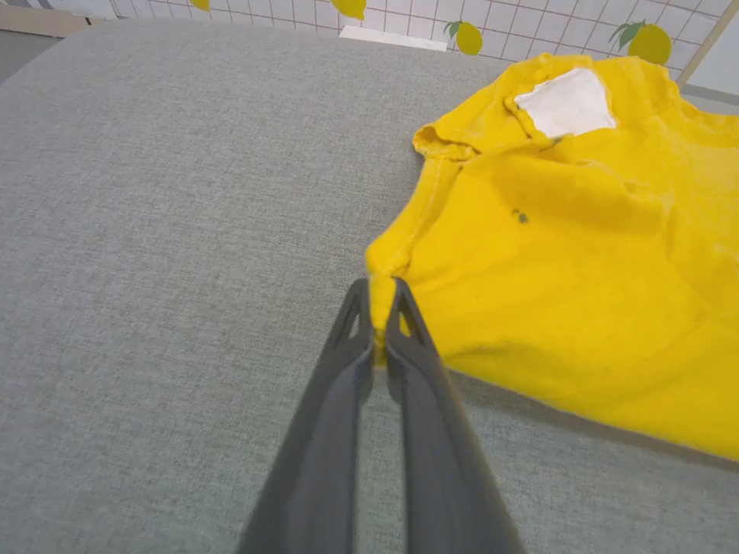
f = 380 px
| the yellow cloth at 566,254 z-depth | 15.6 cm |
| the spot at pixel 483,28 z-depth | 68.8 cm |
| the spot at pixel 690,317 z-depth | 15.0 cm |
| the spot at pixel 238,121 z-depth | 22.9 cm |
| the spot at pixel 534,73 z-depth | 26.1 cm |
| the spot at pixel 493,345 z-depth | 13.1 cm |
